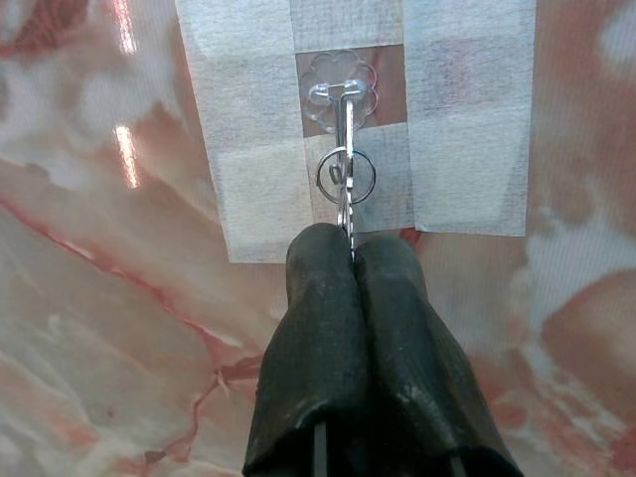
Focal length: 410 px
What's the camera's distance to point [149, 21]?
Answer:
119 mm
What's the camera's distance to point [19, 286]?
Answer:
177 mm
What's the camera's distance to point [190, 457]?
Answer:
208 mm
What's the camera's distance to point [190, 369]?
Answer:
180 mm
